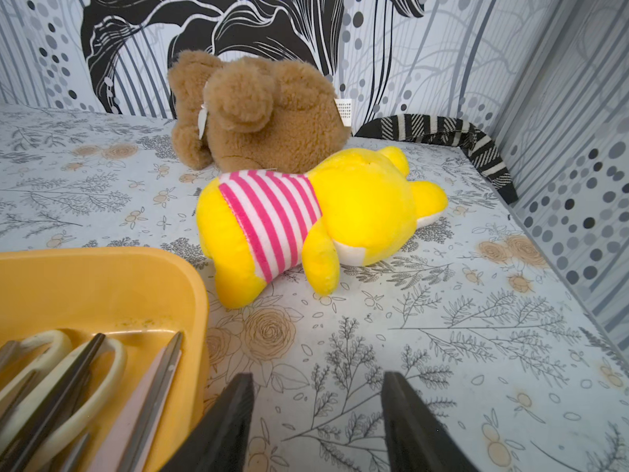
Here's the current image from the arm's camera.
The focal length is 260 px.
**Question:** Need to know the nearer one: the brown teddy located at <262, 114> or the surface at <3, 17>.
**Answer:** the brown teddy located at <262, 114>

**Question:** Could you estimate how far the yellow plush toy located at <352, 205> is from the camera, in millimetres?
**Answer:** 190 millimetres

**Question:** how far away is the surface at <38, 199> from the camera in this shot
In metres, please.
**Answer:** 0.28 metres

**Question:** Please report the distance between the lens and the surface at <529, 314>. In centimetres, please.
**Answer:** 22 centimetres

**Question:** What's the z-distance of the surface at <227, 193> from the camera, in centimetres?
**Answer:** 17 centimetres

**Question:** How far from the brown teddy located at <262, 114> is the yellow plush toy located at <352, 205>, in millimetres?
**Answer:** 109 millimetres

